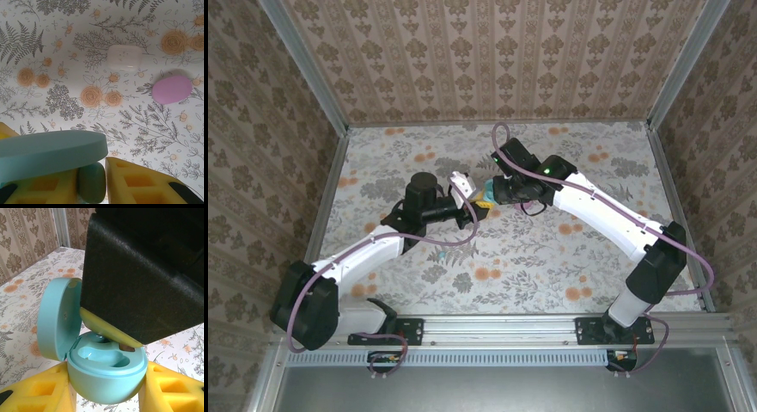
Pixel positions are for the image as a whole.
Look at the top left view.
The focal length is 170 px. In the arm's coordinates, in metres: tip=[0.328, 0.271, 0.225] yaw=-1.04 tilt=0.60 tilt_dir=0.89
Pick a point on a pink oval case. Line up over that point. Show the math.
Pink oval case: at (172, 89)
Going straight down, the gripper lands at: (91, 165)
Gap right in the picture ~ 0.088 m
Gap up in the picture ~ 0.073 m
Picture right, in the arm's axes = (cos(yaw), sin(yaw)) = (cos(-1.04), sin(-1.04)) = (0.506, -0.862)
Picture up, in the arm's axes = (-sin(yaw), cos(yaw)) = (0.862, 0.506)
Move = gap right * picture right + gap up * picture up = 0.088 * (0.506, -0.862) + 0.073 * (0.862, 0.506) = (0.107, -0.039) m
Goal = tip + move = (0.328, 0.271) + (0.107, -0.039) = (0.435, 0.232) m
Distance to move = sqrt(0.107**2 + (-0.039)**2) = 0.114 m
Lined up before the move (within 0.02 m)? 0.114 >= 0.02, so no
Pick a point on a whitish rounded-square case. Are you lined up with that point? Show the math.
Whitish rounded-square case: at (124, 57)
Going straight down, the gripper lands at: (91, 165)
Gap right in the picture ~ 0.017 m
Gap up in the picture ~ 0.132 m
Picture right, in the arm's axes = (cos(yaw), sin(yaw)) = (cos(-1.04), sin(-1.04)) = (0.506, -0.862)
Picture up, in the arm's axes = (-sin(yaw), cos(yaw)) = (0.862, 0.506)
Move = gap right * picture right + gap up * picture up = 0.017 * (0.506, -0.862) + 0.132 * (0.862, 0.506) = (0.122, 0.052) m
Goal = tip + move = (0.328, 0.271) + (0.122, 0.052) = (0.450, 0.323) m
Distance to move = sqrt(0.122**2 + 0.052**2) = 0.133 m
Lined up (within 0.02 m)? 0.133 >= 0.02, so no
